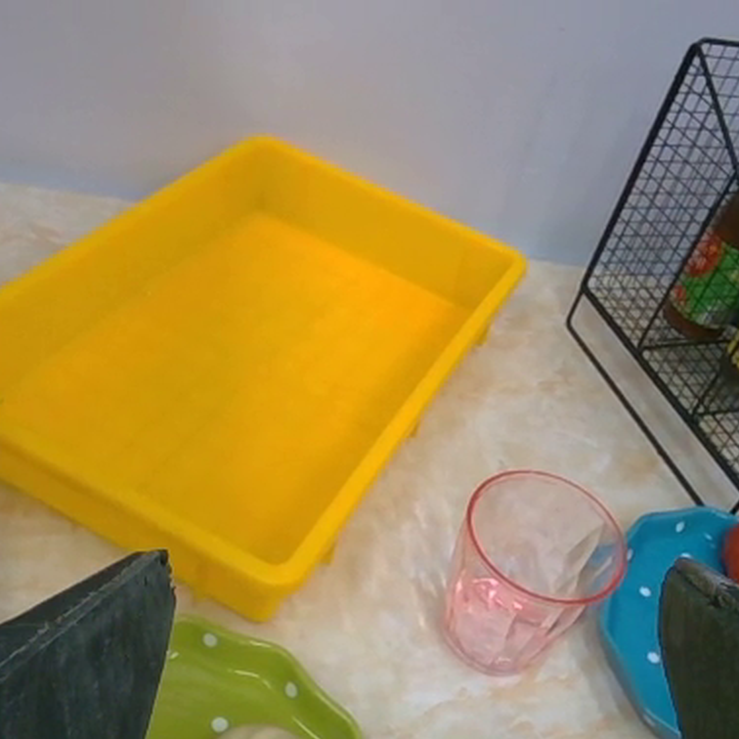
Could a parallel gripper set to 20 cm close around the pink cup at (540,542)?
A: Yes
B: No
A
Estimate the camera's range to the small bottle at (730,259).
A: 15.8 cm
B: 62.1 cm
C: 8.0 cm
D: 31.4 cm
B
Estimate the distance that separates the pink cup at (540,542) and the small bottle at (730,259).
A: 14.2 cm
B: 29.9 cm
B
In this picture, how far from the camera is the green plate?
A: 41.3 cm
B: 85.4 cm
A
